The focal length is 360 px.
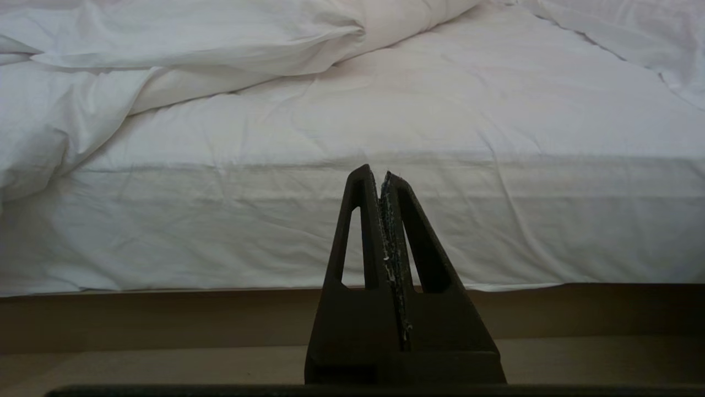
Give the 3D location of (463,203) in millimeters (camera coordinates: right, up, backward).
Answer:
(148, -4, -471)

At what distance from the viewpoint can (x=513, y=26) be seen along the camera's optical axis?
0.89 m

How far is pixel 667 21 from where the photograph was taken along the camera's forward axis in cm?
59.5

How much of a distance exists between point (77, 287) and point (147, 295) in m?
0.14

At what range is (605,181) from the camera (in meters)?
0.45

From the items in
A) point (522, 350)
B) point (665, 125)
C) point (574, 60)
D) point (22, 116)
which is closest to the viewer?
point (22, 116)

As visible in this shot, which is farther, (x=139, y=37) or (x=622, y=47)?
(x=622, y=47)

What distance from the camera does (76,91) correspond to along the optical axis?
0.45 meters

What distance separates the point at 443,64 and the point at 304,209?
0.40 m

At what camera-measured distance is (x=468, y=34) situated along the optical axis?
0.84m

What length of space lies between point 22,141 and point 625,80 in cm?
85.0

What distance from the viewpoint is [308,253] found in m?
0.53

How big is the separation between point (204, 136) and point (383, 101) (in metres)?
0.26

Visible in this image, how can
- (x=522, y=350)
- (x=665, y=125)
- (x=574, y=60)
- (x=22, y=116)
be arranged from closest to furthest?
(x=22, y=116) < (x=665, y=125) < (x=574, y=60) < (x=522, y=350)

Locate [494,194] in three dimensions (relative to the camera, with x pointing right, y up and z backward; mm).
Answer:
(187, 7, -466)

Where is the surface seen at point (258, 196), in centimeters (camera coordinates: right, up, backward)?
(-12.4, 0.5, -47.5)

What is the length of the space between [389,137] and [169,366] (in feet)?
2.31

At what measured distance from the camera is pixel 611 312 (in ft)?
2.42

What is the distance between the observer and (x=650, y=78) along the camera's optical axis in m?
0.57

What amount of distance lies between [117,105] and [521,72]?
2.043 ft

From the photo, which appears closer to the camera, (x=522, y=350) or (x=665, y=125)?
(x=665, y=125)

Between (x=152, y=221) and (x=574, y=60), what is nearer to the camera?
(x=152, y=221)

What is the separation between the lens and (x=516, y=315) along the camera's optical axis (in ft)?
2.42
